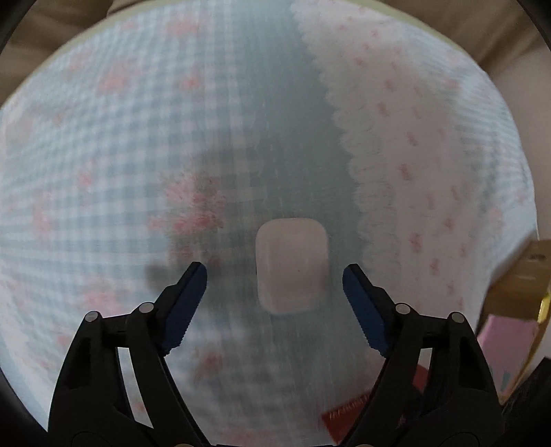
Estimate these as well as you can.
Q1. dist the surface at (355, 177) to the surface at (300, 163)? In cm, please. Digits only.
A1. 4.1

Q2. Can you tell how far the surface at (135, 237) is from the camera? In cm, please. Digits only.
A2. 11.7

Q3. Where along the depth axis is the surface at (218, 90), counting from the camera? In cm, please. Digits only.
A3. 13.8

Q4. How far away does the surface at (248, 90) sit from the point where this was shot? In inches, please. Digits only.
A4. 5.5

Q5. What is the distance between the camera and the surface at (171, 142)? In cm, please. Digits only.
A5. 12.8

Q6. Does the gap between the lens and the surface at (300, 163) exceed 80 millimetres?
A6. Yes

